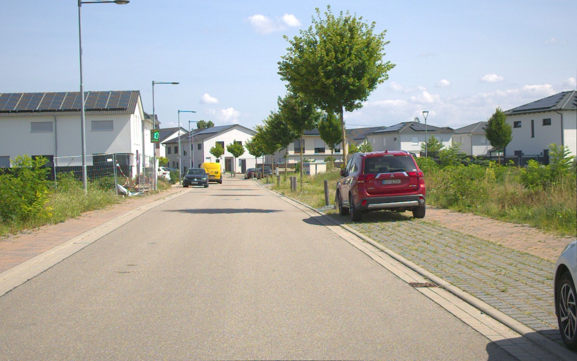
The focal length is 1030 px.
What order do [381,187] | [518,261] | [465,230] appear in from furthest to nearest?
[381,187]
[465,230]
[518,261]

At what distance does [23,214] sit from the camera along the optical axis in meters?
23.2

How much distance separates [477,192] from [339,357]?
69.7 ft

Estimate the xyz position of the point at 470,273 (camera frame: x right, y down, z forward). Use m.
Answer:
(2.44, 1.28, 13.65)

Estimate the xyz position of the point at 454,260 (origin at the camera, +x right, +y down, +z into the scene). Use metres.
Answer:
(2.51, 1.24, 15.35)

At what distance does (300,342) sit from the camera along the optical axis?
8746 mm

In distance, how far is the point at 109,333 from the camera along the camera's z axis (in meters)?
9.24

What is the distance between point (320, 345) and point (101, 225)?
1614 centimetres

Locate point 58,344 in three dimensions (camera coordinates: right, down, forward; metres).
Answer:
(-1.91, 1.39, 8.63)

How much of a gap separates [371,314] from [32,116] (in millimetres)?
70212

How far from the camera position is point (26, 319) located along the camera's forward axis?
9.85 meters

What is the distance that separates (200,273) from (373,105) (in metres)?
18.1

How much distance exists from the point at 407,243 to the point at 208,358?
35.6ft

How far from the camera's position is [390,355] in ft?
26.5

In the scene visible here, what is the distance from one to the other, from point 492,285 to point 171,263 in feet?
16.9

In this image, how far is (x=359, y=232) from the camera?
71.7ft

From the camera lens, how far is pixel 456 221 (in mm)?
23436

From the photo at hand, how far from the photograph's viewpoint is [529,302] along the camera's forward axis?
11.0m

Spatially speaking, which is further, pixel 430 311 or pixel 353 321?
pixel 430 311

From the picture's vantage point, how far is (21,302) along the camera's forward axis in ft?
36.9

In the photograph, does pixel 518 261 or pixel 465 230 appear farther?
pixel 465 230

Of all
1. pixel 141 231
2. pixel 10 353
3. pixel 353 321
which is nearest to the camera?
pixel 10 353
